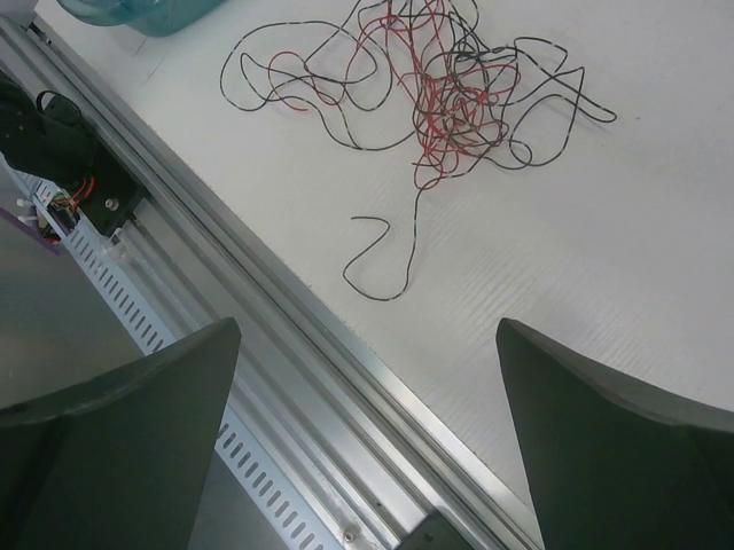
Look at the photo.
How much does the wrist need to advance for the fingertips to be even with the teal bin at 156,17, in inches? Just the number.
15.5

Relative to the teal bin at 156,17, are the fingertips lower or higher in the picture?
lower

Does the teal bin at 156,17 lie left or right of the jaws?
left

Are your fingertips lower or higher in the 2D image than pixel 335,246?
lower

